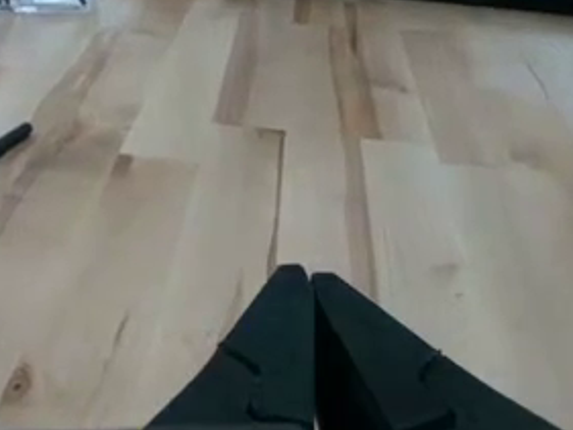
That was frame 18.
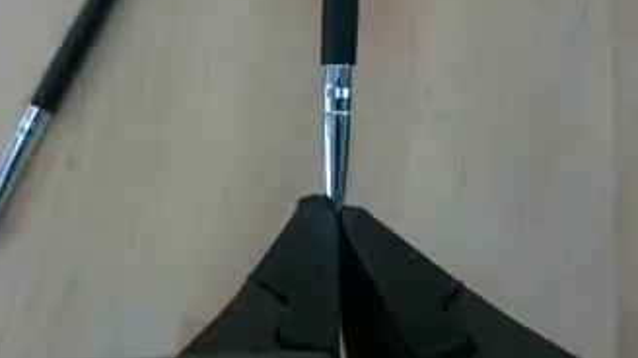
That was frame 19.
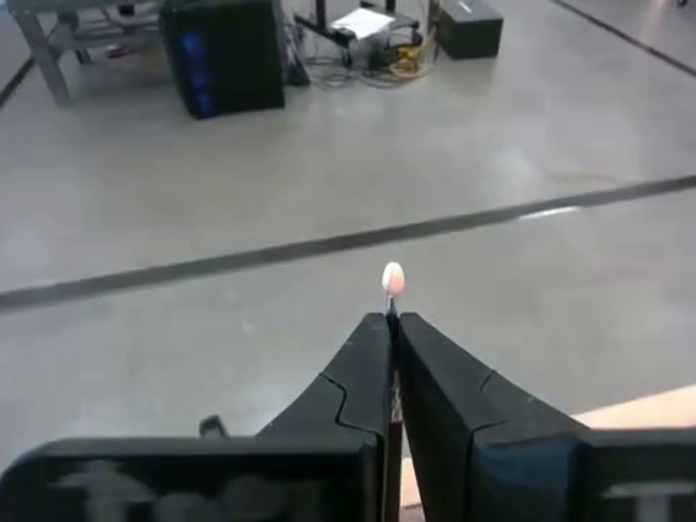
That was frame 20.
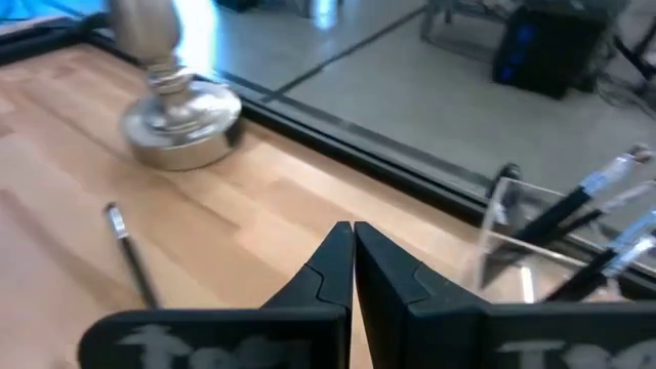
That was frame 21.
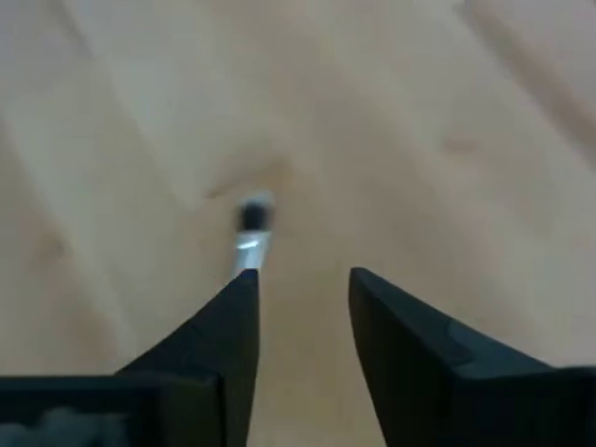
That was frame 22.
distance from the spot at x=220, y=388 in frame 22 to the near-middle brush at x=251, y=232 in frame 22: 3.8in.
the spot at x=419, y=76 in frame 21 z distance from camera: 90.1in.
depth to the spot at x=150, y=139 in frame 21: 13.3in.
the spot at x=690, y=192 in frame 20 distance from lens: 67.8in.
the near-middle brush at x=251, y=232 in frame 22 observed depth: 5.9in.
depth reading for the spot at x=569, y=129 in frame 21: 73.9in.
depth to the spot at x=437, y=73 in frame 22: 6.2in.
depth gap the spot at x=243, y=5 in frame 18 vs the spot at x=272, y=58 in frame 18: 3.5in.
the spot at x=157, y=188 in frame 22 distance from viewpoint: 6.1in.
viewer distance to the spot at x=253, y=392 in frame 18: 2.6in.
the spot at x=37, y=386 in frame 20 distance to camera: 47.7in.
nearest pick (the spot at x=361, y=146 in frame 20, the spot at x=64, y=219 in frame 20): The spot at x=64, y=219 in frame 20.
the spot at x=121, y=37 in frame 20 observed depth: 94.2in.
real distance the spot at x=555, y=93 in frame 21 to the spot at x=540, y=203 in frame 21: 93.2in.
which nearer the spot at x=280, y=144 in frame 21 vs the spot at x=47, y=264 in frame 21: The spot at x=47, y=264 in frame 21.
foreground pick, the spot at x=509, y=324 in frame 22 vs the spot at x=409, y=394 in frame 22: The spot at x=409, y=394 in frame 22.
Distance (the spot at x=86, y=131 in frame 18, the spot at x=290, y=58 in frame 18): 6.7in.
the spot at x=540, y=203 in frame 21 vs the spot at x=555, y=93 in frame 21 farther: The spot at x=555, y=93 in frame 21.
